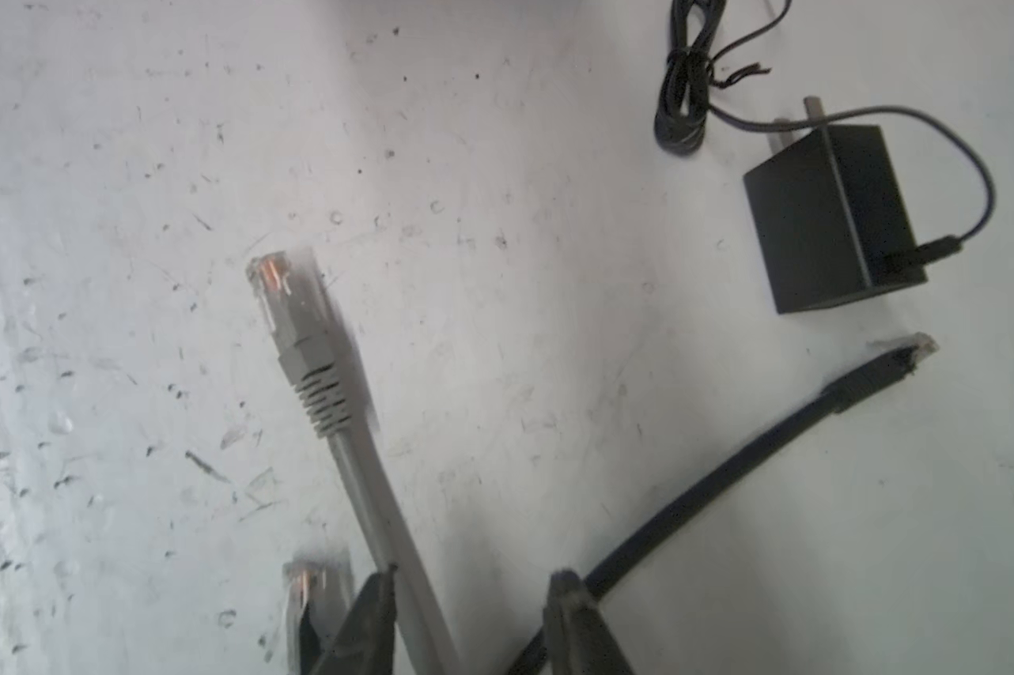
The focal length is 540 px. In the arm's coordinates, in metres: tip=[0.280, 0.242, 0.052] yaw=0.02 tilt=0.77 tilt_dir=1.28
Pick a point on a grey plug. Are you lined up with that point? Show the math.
Grey plug: pixel (284, 304)
Where the gripper would land, going straight down: (419, 553)
Error right in the picture ≈ -0.037 m
Error up in the picture ≈ 0.057 m
Picture right, in the arm's axes = (cos(yaw), sin(yaw)) = (cos(0.02), sin(0.02)) = (1.000, 0.020)
Picture up, in the arm's axes = (-sin(yaw), cos(yaw)) = (-0.020, 1.000)
Move = error right · picture right + error up · picture up = -0.037 · (1.000, 0.020) + 0.057 · (-0.020, 1.000) = (-0.038, 0.056) m
Target = tip + move = (0.280, 0.242) + (-0.038, 0.056) = (0.242, 0.298) m
Length of the move = √((-0.038)² + 0.056²) = 0.068 m
Lined up (within 0.02 m)? 0.068 ≥ 0.02, so no
